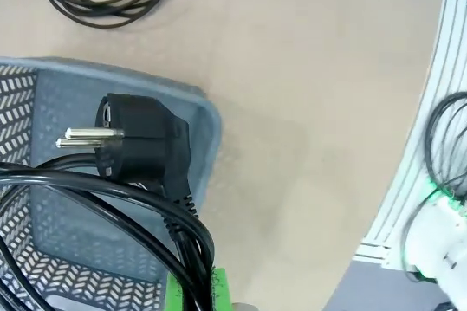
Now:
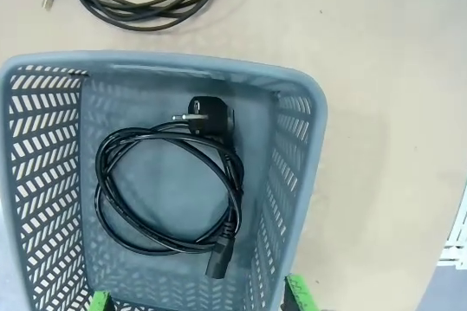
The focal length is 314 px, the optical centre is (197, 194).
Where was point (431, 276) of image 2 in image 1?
[346, 269]
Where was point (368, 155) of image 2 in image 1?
[286, 156]
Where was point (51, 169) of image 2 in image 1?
[6, 142]
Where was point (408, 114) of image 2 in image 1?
[331, 125]
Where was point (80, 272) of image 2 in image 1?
[26, 230]
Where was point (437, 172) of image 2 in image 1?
[354, 180]
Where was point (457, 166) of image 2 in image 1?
[377, 177]
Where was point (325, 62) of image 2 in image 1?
[255, 71]
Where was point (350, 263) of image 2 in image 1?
[263, 248]
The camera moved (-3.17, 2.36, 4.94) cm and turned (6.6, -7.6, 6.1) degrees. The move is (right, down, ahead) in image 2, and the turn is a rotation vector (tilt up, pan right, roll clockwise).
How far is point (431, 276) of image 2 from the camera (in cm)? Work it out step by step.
Same point in image 1: (346, 269)
Lens distortion: too large to triangulate
Depth: about 34.2 cm
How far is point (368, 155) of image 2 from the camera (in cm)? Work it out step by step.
Same point in image 1: (286, 156)
Lens distortion: too large to triangulate
Depth: about 29.4 cm
